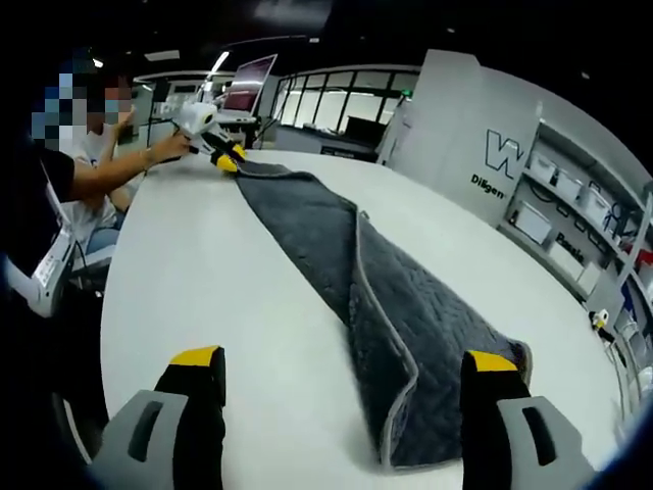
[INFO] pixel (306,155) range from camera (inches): 32.9
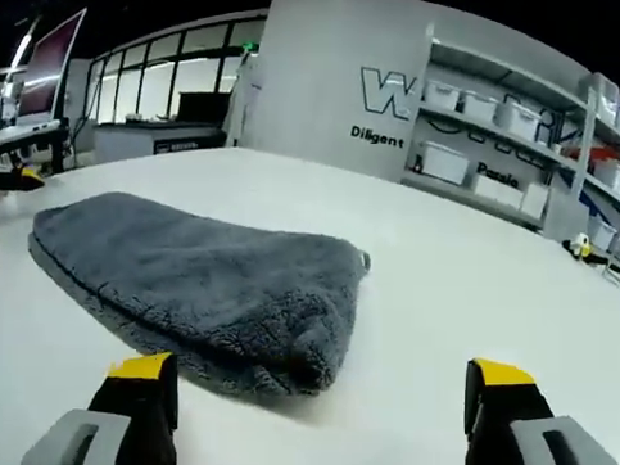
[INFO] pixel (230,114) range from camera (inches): 94.1
